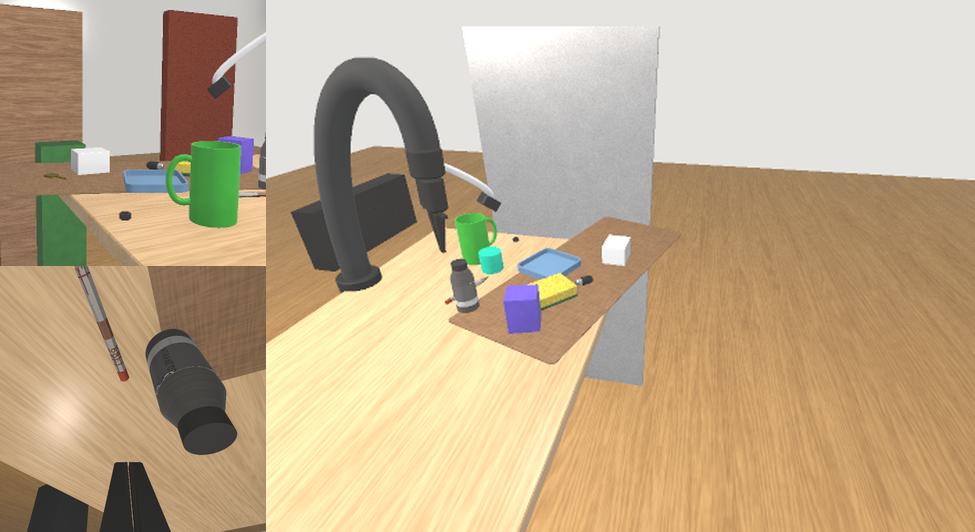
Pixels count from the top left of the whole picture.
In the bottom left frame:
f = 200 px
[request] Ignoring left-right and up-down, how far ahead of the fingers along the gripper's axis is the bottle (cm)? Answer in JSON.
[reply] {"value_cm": 3.1}
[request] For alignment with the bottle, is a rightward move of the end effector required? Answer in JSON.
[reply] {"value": true}
